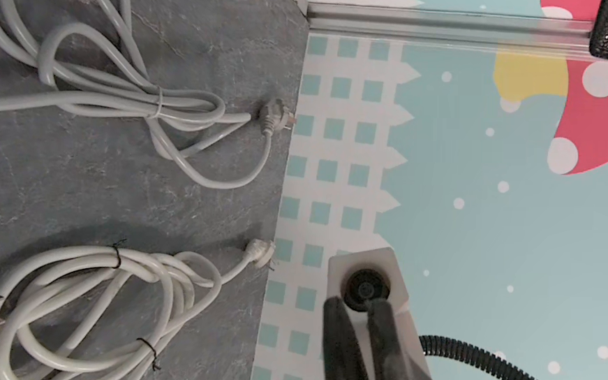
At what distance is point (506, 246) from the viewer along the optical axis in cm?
60.3

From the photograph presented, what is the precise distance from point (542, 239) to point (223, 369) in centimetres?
43.6

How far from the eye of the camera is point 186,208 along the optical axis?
1.530 ft

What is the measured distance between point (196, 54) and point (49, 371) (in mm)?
267

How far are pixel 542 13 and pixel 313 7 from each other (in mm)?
327

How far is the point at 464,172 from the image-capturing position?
63.9 cm

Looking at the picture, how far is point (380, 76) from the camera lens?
2.317ft

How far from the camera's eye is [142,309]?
1.365 ft

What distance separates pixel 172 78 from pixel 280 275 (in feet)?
1.195

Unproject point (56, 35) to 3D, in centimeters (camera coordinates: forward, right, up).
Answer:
(29.9, -13.8, 8.2)

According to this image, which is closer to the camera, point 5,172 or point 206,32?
point 5,172

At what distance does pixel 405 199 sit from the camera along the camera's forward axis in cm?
66.3

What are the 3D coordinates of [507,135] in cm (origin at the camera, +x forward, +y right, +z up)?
(62.4, 28.8, 7.1)

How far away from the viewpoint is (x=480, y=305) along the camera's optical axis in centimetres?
60.3

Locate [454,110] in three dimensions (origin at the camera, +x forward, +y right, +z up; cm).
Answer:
(65.8, 22.1, 10.7)

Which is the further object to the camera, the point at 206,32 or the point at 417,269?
the point at 417,269

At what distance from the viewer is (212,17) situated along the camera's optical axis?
471 mm

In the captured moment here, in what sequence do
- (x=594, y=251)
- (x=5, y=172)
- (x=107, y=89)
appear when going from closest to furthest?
1. (x=5, y=172)
2. (x=107, y=89)
3. (x=594, y=251)

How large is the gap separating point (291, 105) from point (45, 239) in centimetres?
38.5

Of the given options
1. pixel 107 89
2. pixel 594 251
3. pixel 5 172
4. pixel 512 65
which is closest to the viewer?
pixel 5 172

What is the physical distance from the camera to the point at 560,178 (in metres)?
0.590

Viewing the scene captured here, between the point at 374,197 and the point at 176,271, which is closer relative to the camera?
the point at 176,271

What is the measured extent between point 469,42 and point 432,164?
0.173m
